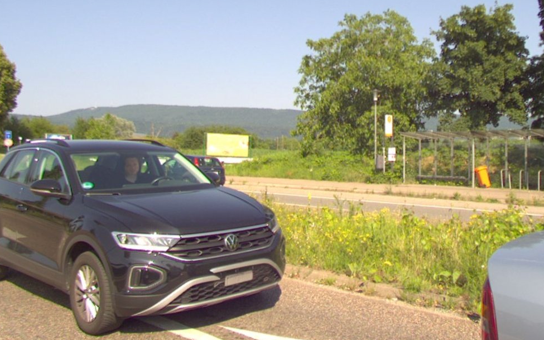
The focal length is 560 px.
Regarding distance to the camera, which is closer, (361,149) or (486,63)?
(486,63)

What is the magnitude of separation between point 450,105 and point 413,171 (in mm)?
6552

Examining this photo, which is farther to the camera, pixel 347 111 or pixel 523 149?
pixel 347 111

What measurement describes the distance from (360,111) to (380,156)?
12.9 ft

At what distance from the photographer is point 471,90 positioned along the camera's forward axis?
3013 cm

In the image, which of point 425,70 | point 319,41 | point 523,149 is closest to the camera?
point 523,149

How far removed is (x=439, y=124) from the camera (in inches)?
1264

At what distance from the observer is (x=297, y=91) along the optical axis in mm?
37928

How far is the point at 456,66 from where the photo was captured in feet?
102

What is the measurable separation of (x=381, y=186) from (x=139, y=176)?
2126 cm

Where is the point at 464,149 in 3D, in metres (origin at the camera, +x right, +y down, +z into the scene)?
(11.23, -1.10, 31.26)

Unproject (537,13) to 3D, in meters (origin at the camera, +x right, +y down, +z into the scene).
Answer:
(14.62, -8.34, 28.72)

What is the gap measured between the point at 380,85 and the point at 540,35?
1168 cm

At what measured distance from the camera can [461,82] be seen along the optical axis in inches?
1258

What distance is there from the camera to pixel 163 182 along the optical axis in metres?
6.53

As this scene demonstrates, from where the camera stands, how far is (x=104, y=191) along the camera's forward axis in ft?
20.6

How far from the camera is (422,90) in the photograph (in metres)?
32.4

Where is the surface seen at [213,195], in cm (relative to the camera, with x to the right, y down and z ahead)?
(-53, 23, 532)

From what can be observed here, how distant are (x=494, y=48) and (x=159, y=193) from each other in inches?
1187

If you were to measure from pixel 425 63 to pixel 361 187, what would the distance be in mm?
11506

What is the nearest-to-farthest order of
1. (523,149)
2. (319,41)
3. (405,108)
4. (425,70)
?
1. (523,149)
2. (425,70)
3. (405,108)
4. (319,41)

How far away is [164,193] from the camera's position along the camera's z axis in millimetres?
5308
